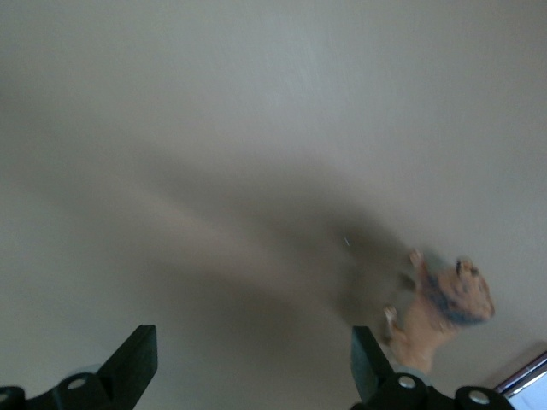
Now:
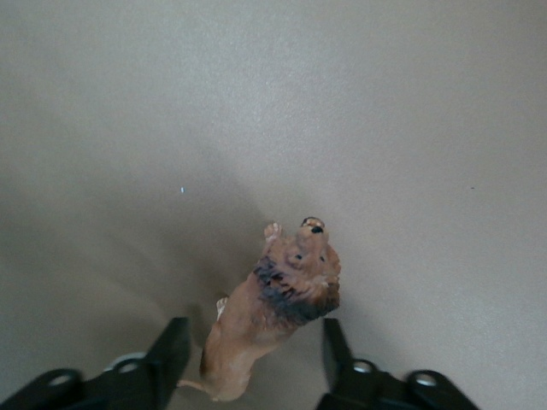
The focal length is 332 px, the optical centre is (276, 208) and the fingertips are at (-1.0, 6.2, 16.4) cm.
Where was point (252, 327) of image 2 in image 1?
[434, 333]
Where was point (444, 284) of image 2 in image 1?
out of view
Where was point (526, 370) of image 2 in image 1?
out of view
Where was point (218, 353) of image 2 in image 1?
[411, 350]
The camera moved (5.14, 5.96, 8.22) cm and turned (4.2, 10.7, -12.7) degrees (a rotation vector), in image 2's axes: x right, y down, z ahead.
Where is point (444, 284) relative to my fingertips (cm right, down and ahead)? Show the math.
Match in image 1: out of view, so can't triangulate
Depth ≈ 19.5 cm
Right of the camera = (x - centre x) × depth / focal length = (444 - 276) × 19.5 / 332 = 9.9 cm
Down from the camera = (y - centre y) × depth / focal length = (284 - 208) × 19.5 / 332 = 4.5 cm
Offset = (right, down, depth) - fingertips = (9.9, 4.5, 19.5) - (-1.0, 6.2, 16.4) = (10.9, -1.7, 3.1) cm
Between the fingers? no
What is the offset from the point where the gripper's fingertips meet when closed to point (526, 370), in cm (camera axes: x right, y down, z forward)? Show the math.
Match in image 1: out of view, so can't triangulate
Depth ≈ 20.5 cm
Right of the camera ≈ 15.6 cm
Down from the camera ≈ 10.1 cm
Offset = (right, down, depth) - fingertips = (15.6, 10.1, 20.5) - (-1.0, 6.2, 16.4) = (16.6, 3.9, 4.1) cm
Between the fingers? no
